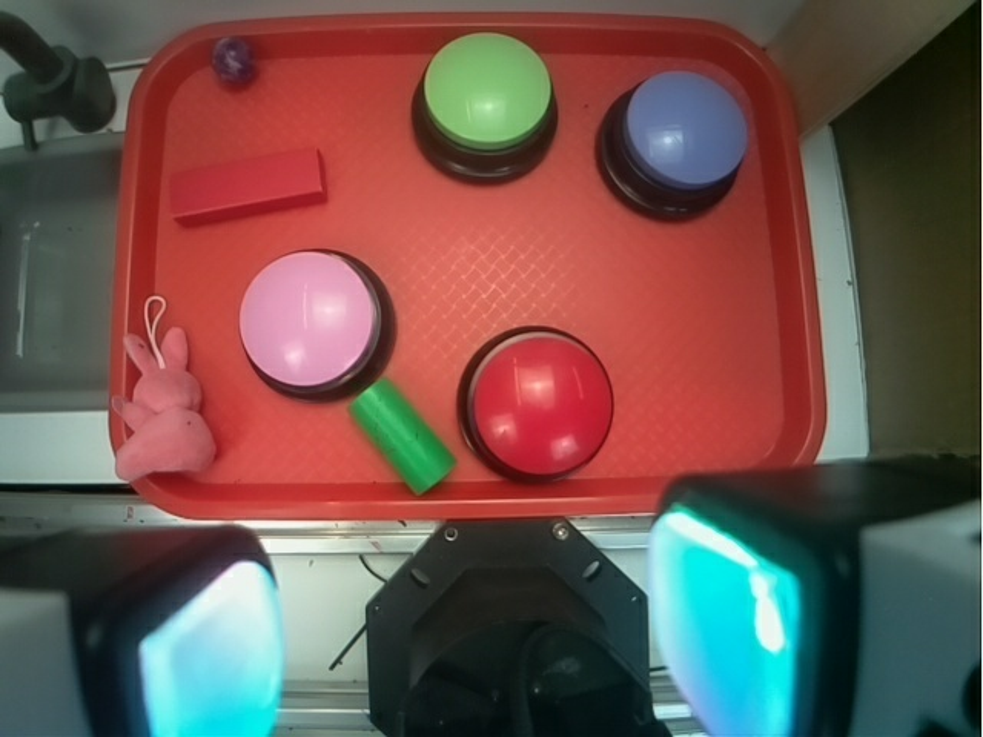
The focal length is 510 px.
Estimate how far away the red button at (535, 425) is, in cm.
26.5
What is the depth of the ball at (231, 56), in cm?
29.0
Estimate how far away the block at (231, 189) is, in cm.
30.0
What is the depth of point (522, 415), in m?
0.255
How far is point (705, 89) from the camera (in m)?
0.276
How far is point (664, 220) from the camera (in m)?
0.302
